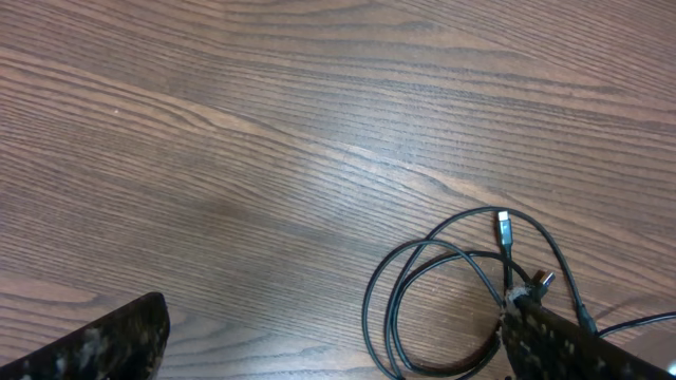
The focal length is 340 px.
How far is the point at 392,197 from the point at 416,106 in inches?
3.13

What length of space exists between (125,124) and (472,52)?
0.29 m

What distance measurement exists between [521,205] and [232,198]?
0.24 metres

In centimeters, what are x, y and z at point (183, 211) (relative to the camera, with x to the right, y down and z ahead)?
(-12.2, 1.6, 26.7)

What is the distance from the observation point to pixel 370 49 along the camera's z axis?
28.2 centimetres

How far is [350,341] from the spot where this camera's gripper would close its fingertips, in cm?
21.0

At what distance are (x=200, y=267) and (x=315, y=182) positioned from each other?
0.11 meters

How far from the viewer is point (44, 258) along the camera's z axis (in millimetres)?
257

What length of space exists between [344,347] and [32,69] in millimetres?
323

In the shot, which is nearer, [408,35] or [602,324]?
[408,35]

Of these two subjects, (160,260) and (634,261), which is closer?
(160,260)

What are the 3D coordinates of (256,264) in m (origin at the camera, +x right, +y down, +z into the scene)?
(-0.066, 0.059, 0.274)

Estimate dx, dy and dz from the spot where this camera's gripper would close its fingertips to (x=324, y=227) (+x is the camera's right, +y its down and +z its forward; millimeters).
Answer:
(-11, -4, 185)

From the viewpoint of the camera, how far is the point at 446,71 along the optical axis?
0.950 ft

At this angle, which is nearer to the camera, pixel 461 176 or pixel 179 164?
pixel 179 164

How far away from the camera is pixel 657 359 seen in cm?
31.7

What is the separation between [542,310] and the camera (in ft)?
0.26

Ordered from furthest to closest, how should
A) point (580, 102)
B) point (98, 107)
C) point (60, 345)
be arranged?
point (580, 102) → point (98, 107) → point (60, 345)

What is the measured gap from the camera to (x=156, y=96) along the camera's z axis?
264 millimetres

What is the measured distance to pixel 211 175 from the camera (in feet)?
0.88

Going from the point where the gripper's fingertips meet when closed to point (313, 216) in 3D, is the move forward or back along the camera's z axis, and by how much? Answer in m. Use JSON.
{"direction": "forward", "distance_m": 0.184}

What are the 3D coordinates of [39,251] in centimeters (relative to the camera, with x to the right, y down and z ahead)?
(-22.6, 4.6, 25.6)

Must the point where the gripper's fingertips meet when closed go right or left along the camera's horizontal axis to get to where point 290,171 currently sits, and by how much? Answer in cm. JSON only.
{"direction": "left", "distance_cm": 3.8}

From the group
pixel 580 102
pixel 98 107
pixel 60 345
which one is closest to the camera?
pixel 60 345

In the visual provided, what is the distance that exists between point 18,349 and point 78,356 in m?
0.29

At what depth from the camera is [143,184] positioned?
0.864 ft

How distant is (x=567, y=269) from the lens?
0.30 meters
